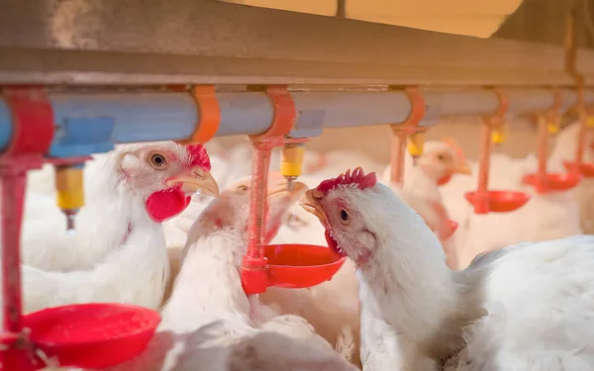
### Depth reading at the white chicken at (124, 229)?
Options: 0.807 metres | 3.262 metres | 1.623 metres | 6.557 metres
0.807 metres

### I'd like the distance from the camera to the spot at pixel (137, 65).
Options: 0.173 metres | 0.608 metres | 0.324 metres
0.608 metres

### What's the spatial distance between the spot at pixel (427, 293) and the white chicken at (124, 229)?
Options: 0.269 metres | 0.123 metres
0.269 metres

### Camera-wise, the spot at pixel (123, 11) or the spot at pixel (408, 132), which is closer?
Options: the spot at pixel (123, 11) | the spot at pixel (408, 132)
the spot at pixel (123, 11)

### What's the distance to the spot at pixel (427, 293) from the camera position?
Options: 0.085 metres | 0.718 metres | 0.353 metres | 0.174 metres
0.718 metres

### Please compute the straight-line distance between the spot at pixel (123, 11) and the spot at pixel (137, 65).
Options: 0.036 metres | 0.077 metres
0.036 metres

